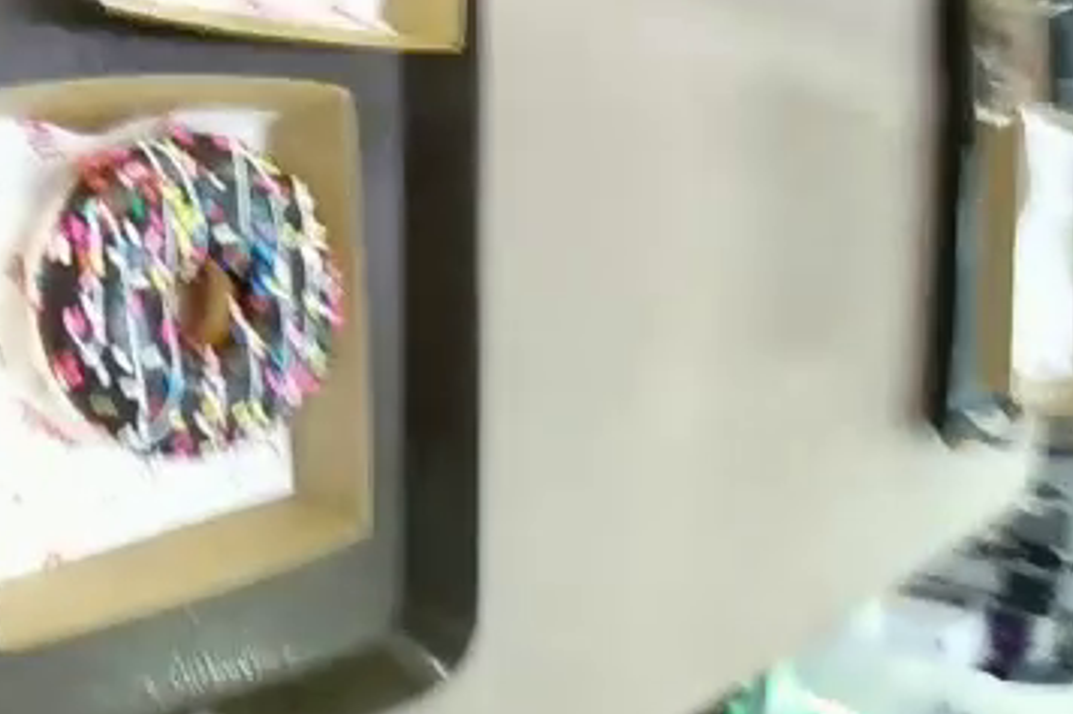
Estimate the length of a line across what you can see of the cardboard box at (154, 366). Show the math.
Real size: about 15.2 cm
Opposite edges: (138, 80), (169, 609)
Apparent size = sqrt((169 - 138)^2 + (609 - 80)^2) = 530 px
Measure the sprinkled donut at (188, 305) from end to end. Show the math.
Real size: about 8.7 cm
Opposite edges: (132, 142), (233, 442)
Apparent size = sqrt((233 - 132)^2 + (442 - 142)^2) = 317 px
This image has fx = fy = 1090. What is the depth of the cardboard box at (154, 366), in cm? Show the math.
Depth = focal length * real size / apparent size = 1090 * 15.2 / 530 = 31.3 cm
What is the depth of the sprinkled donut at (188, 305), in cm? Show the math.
Depth = focal length * real size / apparent size = 1090 * 8.7 / 317 = 29.9 cm
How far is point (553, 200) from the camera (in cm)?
43.3
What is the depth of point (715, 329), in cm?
53.0
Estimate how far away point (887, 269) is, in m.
0.65
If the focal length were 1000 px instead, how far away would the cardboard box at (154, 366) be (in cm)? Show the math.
Depth = focal length * real size / apparent size = 1000 * 15.2 / 530 = 28.7 cm
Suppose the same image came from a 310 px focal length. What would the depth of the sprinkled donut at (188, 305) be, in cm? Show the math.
Depth = focal length * real size / apparent size = 310 * 8.7 / 317 = 8.5 cm
